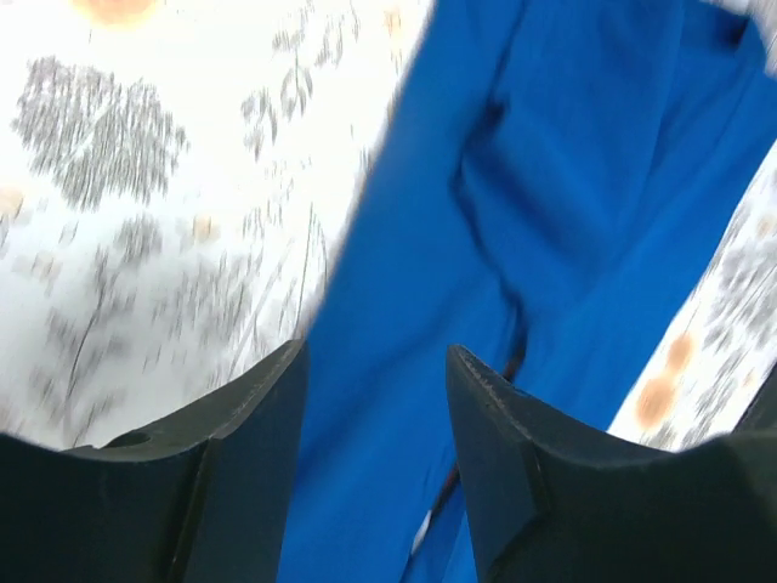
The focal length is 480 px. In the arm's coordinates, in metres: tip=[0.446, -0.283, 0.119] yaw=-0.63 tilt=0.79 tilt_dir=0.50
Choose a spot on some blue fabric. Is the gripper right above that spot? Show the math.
Blue fabric: at (576, 145)
Going straight down, the gripper lands at: (301, 300)
Gap right in the image ~ 0.144 m
Gap up in the image ~ 0.079 m
Image right, in the arm's axes = (cos(yaw), sin(yaw)) = (cos(-0.63), sin(-0.63)) = (0.808, -0.589)
Image up, in the arm's axes = (-sin(yaw), cos(yaw)) = (0.589, 0.808)
Move = gap right * image right + gap up * image up = 0.144 * (0.808, -0.589) + 0.079 * (0.589, 0.808) = (0.163, -0.021) m
New position = tip + move = (0.446, -0.283) + (0.163, -0.021) = (0.609, -0.304) m
Distance to move = sqrt(0.163**2 + (-0.021)**2) = 0.164 m
Lined up (within 0.02 m)? 0.164 >= 0.02, so no
